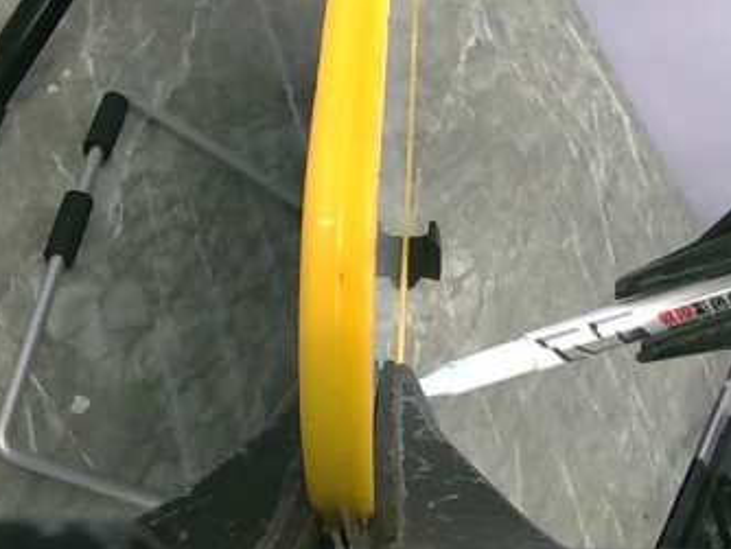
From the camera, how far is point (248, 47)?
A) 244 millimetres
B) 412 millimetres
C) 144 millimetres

B)

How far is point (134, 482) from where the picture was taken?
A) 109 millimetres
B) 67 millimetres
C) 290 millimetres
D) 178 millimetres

C)

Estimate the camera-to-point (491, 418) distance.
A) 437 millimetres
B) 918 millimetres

A)

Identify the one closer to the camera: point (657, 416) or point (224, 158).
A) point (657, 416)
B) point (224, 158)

B)

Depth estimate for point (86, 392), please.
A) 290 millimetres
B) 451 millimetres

A)

